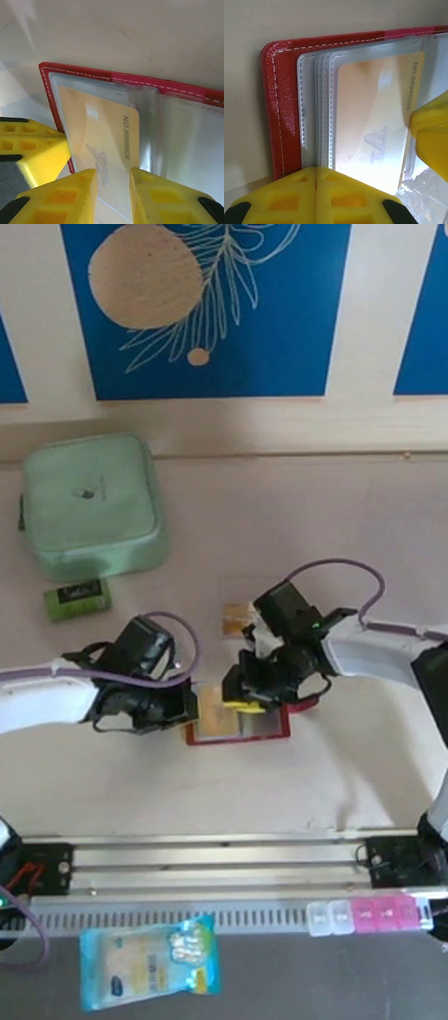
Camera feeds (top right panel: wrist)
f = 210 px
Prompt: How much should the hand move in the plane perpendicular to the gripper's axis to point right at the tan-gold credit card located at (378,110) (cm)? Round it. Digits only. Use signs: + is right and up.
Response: (+3, +2)

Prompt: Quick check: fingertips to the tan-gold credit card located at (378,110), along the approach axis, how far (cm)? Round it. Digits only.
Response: 2

